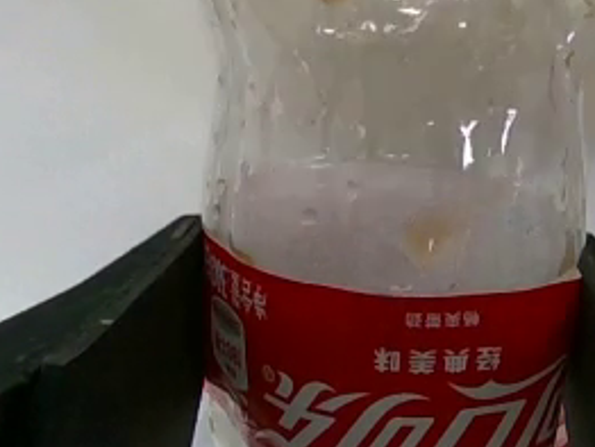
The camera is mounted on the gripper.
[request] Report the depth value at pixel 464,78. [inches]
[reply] 4.6 in
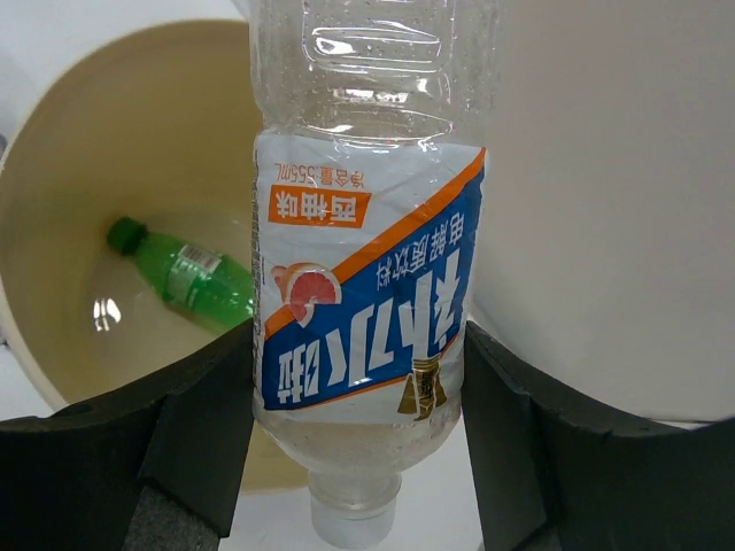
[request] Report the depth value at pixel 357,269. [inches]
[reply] 4.0 in
